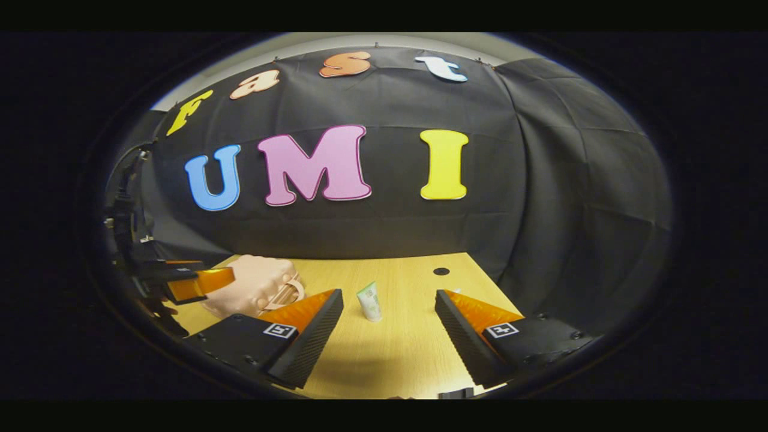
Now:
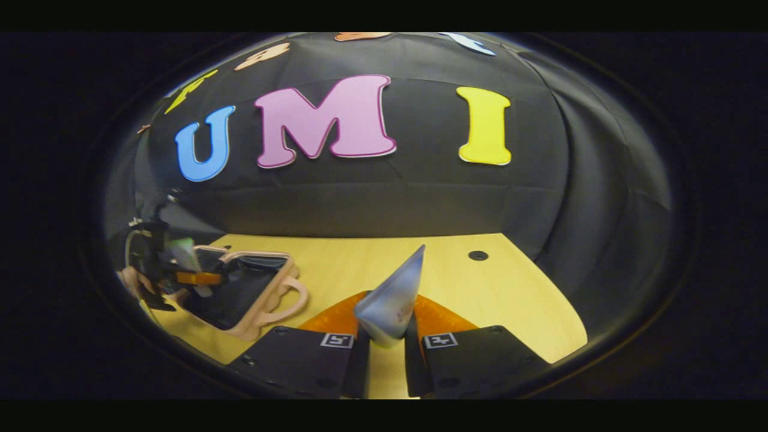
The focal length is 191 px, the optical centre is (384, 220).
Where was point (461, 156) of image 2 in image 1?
[422, 195]
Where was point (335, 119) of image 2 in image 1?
[324, 168]
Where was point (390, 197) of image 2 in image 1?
[369, 228]
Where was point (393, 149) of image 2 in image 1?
[369, 193]
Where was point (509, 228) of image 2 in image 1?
[473, 247]
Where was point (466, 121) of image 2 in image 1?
[427, 164]
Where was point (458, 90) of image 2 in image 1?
[422, 134]
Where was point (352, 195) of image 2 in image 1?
[340, 227]
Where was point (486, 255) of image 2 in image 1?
[447, 271]
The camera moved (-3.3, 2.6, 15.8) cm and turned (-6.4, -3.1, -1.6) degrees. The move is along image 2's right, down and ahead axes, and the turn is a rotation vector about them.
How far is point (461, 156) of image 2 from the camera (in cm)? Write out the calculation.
Match in image 1: (422, 195)
Lens distortion: too large to triangulate
Depth by eye ≈ 45.6 cm
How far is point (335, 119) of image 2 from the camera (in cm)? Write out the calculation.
Match in image 1: (324, 168)
Lens distortion: too large to triangulate
Depth by eye ≈ 39.7 cm
